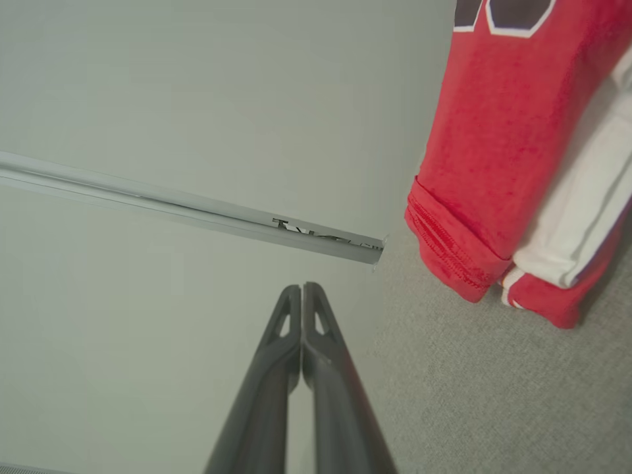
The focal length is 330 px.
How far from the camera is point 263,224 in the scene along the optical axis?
0.728m

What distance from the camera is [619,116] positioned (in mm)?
138

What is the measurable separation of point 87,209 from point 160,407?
0.585m

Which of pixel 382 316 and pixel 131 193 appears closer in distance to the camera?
pixel 382 316

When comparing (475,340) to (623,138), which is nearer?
(623,138)

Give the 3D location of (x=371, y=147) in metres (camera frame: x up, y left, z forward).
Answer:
(0.181, -0.112, 0.690)

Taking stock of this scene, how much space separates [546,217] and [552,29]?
0.269ft

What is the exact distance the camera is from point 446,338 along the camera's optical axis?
0.799 feet

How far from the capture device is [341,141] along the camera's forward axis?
2.235ft

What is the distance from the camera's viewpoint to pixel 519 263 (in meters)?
0.173

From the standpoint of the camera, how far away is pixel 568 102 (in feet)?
0.474

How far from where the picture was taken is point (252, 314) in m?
0.800

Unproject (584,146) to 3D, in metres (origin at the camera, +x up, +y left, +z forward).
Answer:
(0.040, -0.118, 0.149)

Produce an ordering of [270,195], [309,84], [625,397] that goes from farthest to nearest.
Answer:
1. [270,195]
2. [309,84]
3. [625,397]

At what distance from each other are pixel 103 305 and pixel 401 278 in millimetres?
751

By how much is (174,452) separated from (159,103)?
0.989 m

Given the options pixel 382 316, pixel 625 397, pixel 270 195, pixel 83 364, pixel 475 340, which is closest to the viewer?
pixel 625 397

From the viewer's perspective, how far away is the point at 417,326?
11.45 inches

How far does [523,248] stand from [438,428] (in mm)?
140

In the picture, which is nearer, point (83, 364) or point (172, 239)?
point (172, 239)

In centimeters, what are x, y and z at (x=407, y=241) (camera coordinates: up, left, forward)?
(-0.5, -10.0, 36.6)

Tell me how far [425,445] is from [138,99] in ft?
2.354

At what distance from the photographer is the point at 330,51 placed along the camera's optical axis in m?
0.628
